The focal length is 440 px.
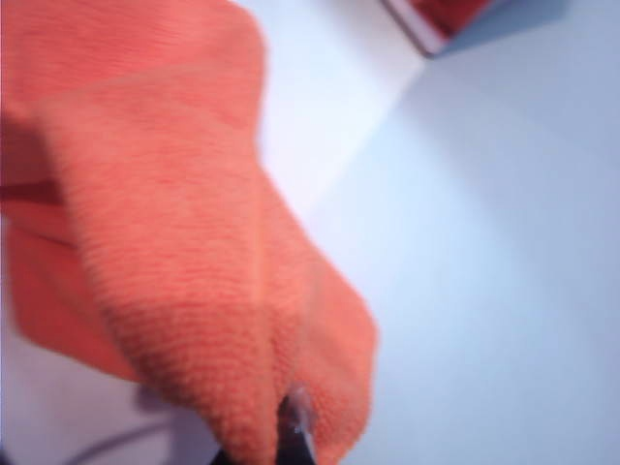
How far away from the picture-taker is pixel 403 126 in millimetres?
284

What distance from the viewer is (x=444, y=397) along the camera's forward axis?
9.87 inches

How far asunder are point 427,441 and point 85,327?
0.18 m

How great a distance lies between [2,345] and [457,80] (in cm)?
30.3

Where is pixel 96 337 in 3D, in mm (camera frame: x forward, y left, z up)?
(194, 96, -47)

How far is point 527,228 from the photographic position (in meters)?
0.29

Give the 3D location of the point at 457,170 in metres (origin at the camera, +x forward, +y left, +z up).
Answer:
(0.289, -0.093, 0.039)

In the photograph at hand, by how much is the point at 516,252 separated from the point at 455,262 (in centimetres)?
4.7

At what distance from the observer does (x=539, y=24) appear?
341mm

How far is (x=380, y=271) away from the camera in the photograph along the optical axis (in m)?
0.26

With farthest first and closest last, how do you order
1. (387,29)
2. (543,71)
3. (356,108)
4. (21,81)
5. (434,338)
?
1. (543,71)
2. (387,29)
3. (356,108)
4. (434,338)
5. (21,81)

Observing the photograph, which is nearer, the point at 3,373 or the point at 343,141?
the point at 3,373

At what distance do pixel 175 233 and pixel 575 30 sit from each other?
1.226ft

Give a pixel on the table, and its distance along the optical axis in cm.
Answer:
(504, 243), 28.6 cm

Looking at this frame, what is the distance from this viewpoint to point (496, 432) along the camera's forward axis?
0.26 m

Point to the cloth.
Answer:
[183, 243]

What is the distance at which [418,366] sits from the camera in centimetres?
25.0

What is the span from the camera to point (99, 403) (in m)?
0.20
